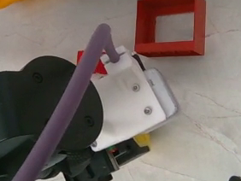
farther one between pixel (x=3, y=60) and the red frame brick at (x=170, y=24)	Pixel (x=3, y=60).
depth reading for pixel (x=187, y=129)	35.3 cm.
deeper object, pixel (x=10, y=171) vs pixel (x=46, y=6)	Pixel (x=46, y=6).
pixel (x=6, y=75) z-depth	16.2 cm.
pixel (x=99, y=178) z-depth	28.9 cm.
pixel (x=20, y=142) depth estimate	16.5 cm.
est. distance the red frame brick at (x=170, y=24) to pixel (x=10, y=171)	24.3 cm.
